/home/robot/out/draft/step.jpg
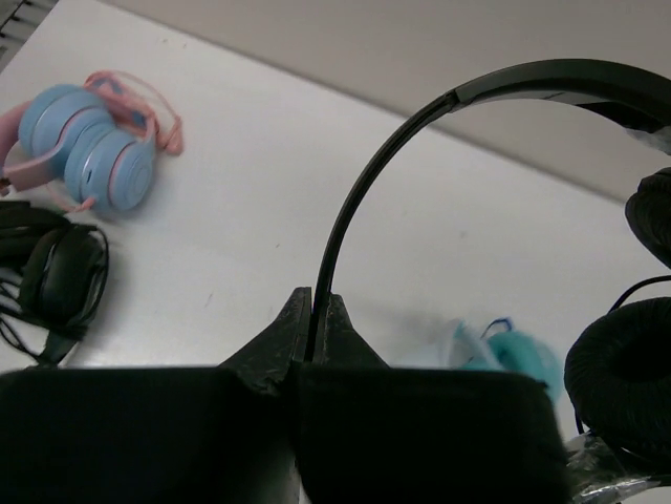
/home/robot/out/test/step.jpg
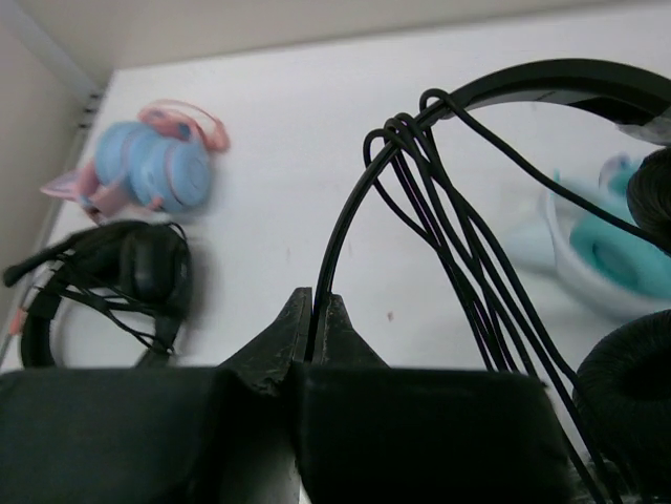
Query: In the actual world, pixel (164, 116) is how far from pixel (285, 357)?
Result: Best guess: 0.496 meters.
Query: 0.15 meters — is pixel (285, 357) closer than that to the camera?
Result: Yes
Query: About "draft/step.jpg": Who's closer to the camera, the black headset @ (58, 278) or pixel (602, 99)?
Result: Pixel (602, 99) is nearer the lens.
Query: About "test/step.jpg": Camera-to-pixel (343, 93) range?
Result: The depth is 0.513 meters.
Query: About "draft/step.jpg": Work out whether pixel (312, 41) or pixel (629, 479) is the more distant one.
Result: Pixel (312, 41) is the farther one.
